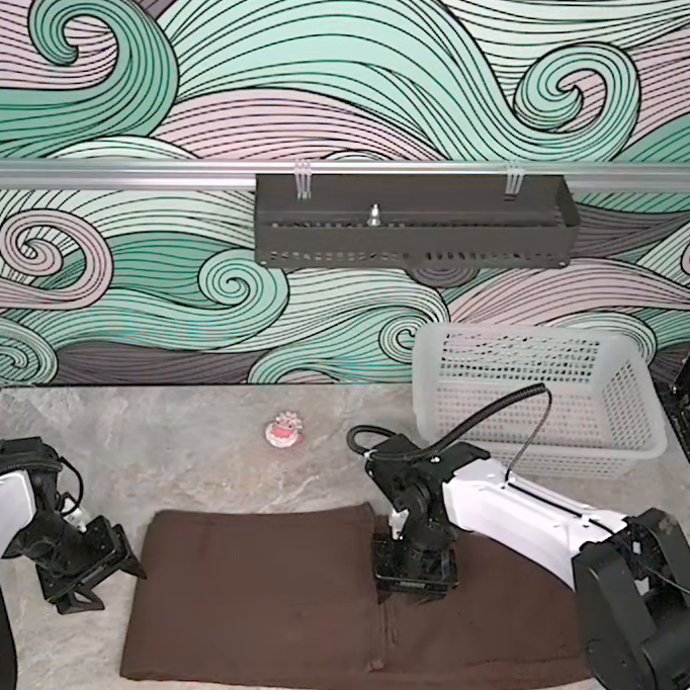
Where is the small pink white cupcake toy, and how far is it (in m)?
(285, 431), 1.147 m
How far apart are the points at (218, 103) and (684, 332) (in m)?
0.827
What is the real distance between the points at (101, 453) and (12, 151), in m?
0.450
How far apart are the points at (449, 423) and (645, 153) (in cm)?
46.8
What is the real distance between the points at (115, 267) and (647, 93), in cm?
76.3
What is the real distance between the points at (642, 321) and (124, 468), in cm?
87.2
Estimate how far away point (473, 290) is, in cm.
116.1
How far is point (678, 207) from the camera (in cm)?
104.7
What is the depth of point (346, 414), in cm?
122.0
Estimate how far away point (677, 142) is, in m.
0.971
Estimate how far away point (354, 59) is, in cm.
89.0
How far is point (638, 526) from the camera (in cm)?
57.4
